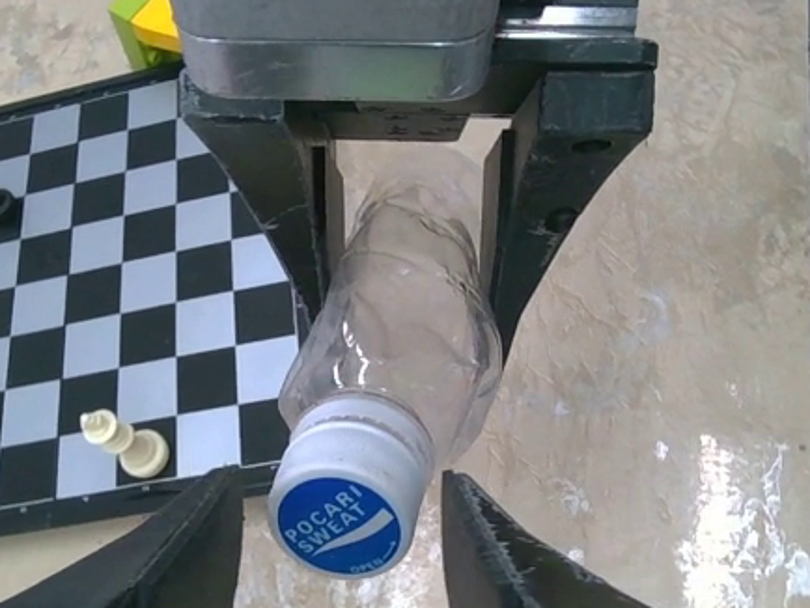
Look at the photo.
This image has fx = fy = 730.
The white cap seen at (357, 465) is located 13 mm from the end effector's fingertips.
